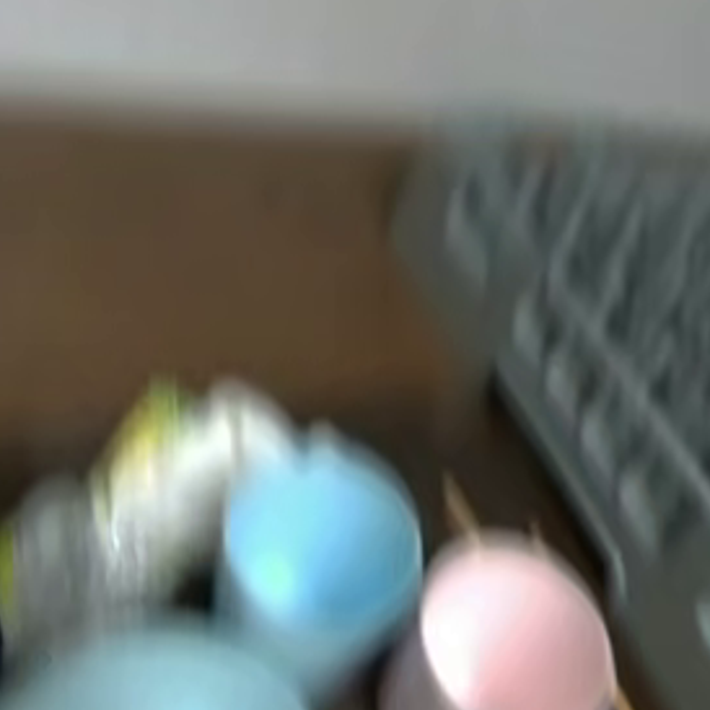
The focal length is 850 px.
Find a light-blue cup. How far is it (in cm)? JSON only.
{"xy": [325, 558], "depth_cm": 35.3}
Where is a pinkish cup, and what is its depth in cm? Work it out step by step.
Location: (496, 695)
Opposite edges: (390, 672), (606, 633)
Span in pixels = sqrt((606 - 390)^2 + (672 - 633)^2) = 219 px
Real span: about 8.4 cm
Distance from the camera = focal length * real span / span in pixels = 850 * 8.4 / 219 = 32.6 cm
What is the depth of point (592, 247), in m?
0.663
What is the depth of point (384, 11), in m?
0.658
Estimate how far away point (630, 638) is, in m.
0.407
